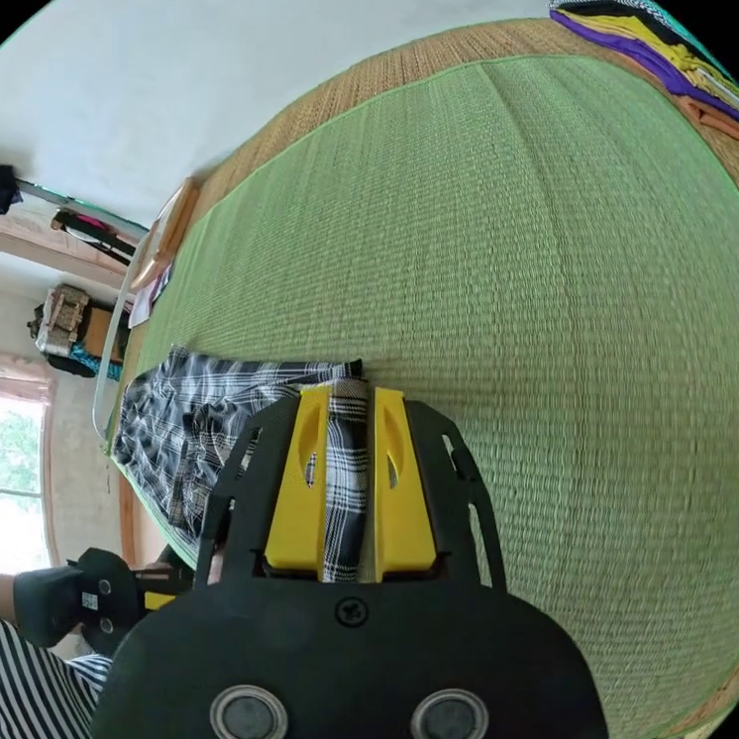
What is the depth value of point x=147, y=188? Use a full sentence. Answer: The depth at point x=147, y=188 is 90.2 cm.
Could you tell me how far apart point x=158, y=197 and point x=143, y=333 really are? Use a full sentence. Answer: The distance of point x=158, y=197 from point x=143, y=333 is about 71.2 cm.
At what distance from the camera does point x=181, y=207 appear? Use a full sentence. Answer: From the lens, point x=181, y=207 is about 84.1 cm away.
Quick one: depth of point x=158, y=197? Use a full sentence. Answer: By my estimate, point x=158, y=197 is 97.7 cm from the camera.
In this picture, how far from the camera is point x=125, y=432? Use a full sentence. Answer: Point x=125, y=432 is at a depth of 62.8 cm.
What's the camera-distance offset of point x=143, y=333 beyond point x=192, y=282? Use a full sentence. Answer: Compared with point x=192, y=282, point x=143, y=333 is farther from the lens by 23.6 cm.
Depth reading at point x=199, y=178? Use a full sentence. Answer: The estimated depth of point x=199, y=178 from the camera is 92.0 cm.
